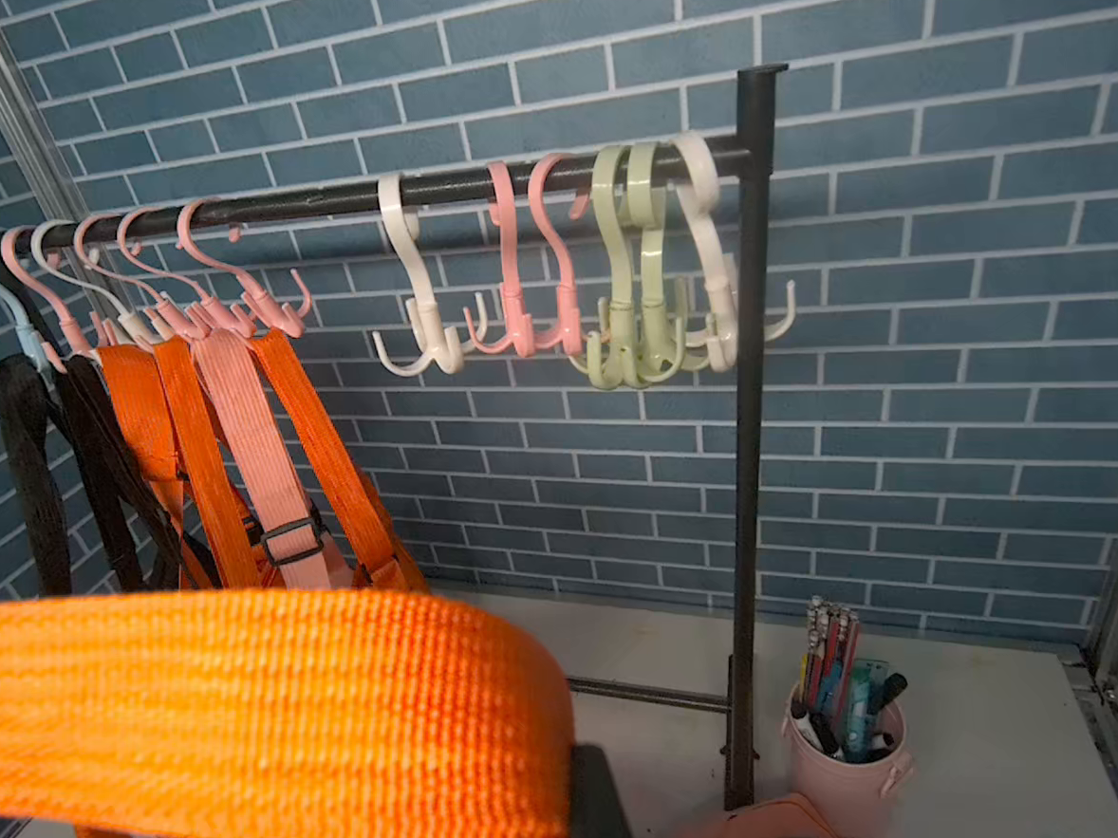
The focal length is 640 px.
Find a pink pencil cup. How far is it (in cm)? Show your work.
Pixel: (853, 793)
Opposite edges: (790, 783), (913, 769)
Span in pixels = sqrt((913 - 790)^2 + (783 - 769)^2) = 124 px
Physical span ≈ 10.2 cm
Distance from the camera = focal length * physical span / span in pixels = 640 * 10.2 / 124 = 52.6 cm
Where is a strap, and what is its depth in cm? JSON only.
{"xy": [360, 509], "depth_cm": 52.2}
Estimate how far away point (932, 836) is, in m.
0.58
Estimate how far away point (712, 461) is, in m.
0.76
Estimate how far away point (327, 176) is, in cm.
70.9
